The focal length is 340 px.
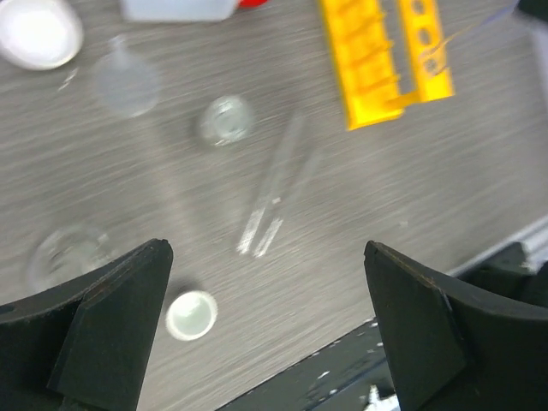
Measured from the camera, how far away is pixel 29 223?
307mm

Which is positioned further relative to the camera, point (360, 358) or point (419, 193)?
point (419, 193)

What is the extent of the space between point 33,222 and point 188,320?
17.1cm

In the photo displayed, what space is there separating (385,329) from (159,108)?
0.31 meters

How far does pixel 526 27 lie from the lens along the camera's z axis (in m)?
0.53

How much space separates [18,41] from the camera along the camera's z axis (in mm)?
289

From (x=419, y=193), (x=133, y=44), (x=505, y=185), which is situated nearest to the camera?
(x=133, y=44)

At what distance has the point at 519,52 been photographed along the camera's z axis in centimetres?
52.9

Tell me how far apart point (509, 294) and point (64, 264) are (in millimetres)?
522

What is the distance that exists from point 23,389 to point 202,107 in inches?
13.01

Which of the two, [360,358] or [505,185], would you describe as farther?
[505,185]

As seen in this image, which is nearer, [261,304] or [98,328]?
[98,328]

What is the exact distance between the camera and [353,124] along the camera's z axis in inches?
16.40

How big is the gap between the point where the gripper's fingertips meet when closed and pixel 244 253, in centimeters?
23.3

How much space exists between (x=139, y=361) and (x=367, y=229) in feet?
1.18

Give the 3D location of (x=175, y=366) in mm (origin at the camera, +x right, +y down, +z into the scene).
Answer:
(-104, 167, 352)

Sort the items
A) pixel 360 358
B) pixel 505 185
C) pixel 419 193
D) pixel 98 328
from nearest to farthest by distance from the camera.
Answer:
1. pixel 98 328
2. pixel 360 358
3. pixel 419 193
4. pixel 505 185

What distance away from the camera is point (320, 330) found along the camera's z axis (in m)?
0.41

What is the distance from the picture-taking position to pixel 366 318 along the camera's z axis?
43.3 cm

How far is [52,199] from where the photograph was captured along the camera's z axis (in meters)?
0.31

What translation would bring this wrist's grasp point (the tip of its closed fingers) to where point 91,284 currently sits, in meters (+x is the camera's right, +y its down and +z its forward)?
(-0.047, 0.003, -0.058)

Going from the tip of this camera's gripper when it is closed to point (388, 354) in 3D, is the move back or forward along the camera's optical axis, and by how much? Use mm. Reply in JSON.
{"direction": "back", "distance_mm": 28}

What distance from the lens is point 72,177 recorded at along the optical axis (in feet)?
1.05

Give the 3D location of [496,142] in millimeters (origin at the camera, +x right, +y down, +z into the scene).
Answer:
(341, -100, 512)

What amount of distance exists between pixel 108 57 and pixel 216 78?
0.11 metres

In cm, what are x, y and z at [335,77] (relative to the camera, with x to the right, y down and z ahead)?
(7.5, -16.1, 41.6)

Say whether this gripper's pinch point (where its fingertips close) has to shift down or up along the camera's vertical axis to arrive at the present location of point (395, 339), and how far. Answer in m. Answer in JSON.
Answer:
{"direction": "down", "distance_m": 0.027}
